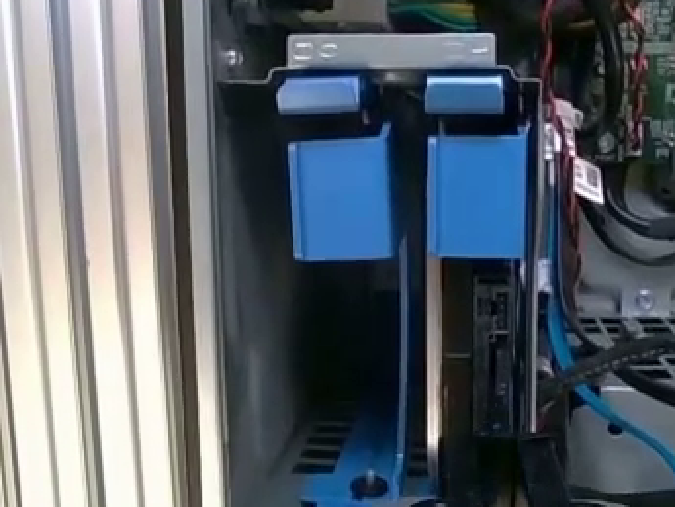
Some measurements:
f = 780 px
the disk at (494, 341) depth estimate	17.2 centimeters
true distance the point at (235, 112) to the disk at (494, 341)	7.6 centimeters
the point at (135, 51) vs the point at (200, 488) farther	The point at (135, 51)
camera range gap the point at (40, 351) over the point at (584, 255)	5.3 centimeters
the point at (253, 316) distance from viewpoint	19.9 centimeters
the point at (40, 351) to the point at (584, 255) straight line	23.8 centimeters
measured distance the point at (200, 488) to the point at (253, 316)	4.5 centimeters
